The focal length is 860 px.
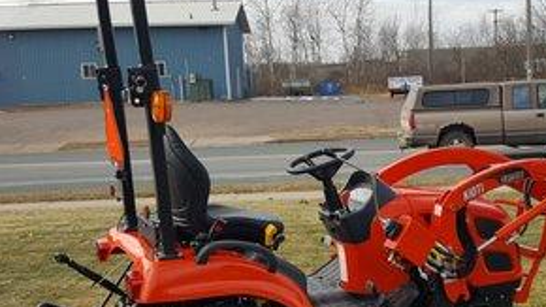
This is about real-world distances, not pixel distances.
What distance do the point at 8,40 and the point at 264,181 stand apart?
122 ft

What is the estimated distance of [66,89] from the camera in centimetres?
4878

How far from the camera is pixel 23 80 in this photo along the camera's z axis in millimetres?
49165

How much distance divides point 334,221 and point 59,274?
162 inches

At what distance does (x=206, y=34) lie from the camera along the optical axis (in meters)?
48.8

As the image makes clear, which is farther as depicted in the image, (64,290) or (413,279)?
(64,290)

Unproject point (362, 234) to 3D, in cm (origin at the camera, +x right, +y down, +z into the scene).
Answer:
(46, 42, 443)

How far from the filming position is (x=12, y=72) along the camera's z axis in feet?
162

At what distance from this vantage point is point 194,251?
4120mm

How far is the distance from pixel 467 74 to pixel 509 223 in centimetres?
6241

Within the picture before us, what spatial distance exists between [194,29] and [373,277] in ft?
148

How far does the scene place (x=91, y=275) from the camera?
4669 mm

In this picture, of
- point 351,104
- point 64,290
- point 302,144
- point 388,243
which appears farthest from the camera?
point 351,104

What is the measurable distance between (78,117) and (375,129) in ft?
47.1

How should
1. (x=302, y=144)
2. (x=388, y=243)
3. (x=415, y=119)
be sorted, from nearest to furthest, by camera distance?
1. (x=388, y=243)
2. (x=415, y=119)
3. (x=302, y=144)

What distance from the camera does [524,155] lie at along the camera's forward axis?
16.4 feet

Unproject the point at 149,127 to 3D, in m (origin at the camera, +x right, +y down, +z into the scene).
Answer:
(-0.52, -0.11, 3.74)

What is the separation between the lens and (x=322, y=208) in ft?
15.4

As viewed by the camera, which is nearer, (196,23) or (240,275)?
(240,275)

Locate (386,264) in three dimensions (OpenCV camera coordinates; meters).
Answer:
(0.60, 0.59, 4.49)

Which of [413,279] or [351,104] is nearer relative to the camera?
[413,279]

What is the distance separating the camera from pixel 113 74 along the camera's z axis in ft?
13.9

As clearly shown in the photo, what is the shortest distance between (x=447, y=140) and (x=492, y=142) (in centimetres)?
105
